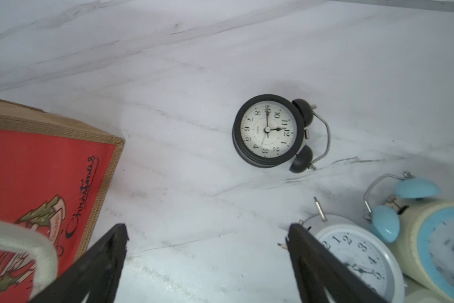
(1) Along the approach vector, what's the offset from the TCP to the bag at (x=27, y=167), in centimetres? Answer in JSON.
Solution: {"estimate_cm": 8.4}
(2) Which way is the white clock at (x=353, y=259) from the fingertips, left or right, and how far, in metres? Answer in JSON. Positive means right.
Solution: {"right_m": 0.150}
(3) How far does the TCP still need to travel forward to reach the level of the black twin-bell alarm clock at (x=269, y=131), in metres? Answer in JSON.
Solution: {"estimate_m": 0.138}
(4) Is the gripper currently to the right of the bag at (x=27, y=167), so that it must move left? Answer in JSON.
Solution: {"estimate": true}
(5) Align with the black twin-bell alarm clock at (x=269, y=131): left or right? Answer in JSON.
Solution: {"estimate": "right"}
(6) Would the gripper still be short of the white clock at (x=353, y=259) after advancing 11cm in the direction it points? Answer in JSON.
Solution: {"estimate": false}
